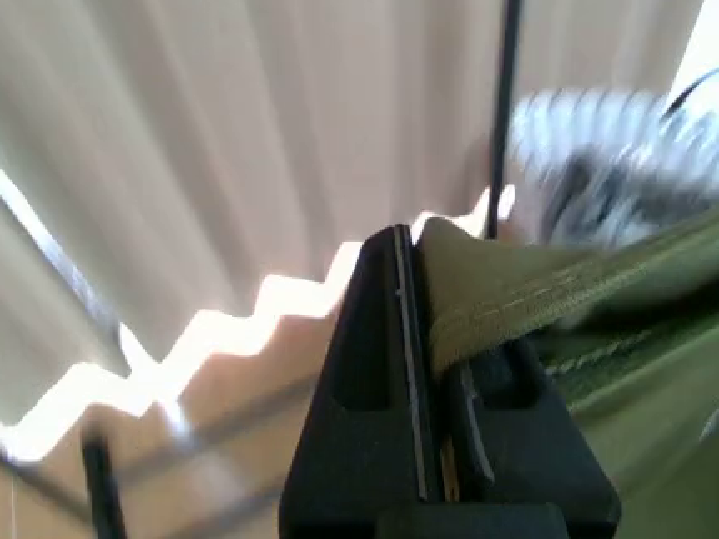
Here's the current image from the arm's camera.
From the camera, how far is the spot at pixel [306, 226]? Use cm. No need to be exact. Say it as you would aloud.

one hundred three centimetres

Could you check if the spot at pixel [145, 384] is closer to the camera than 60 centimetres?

no

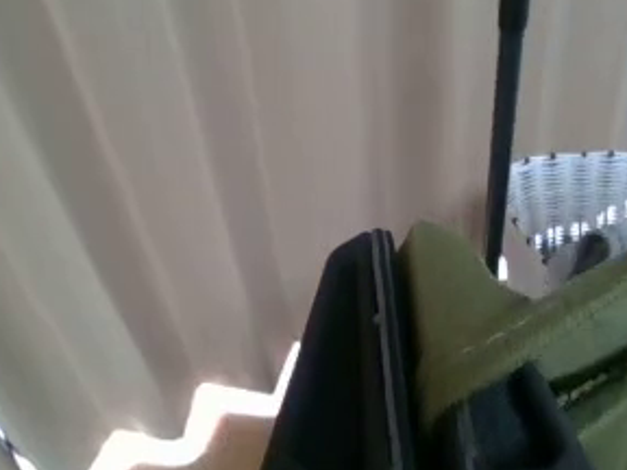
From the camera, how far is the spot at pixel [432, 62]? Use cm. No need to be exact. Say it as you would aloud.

ninety-seven centimetres

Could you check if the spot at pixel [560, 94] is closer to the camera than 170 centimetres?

yes

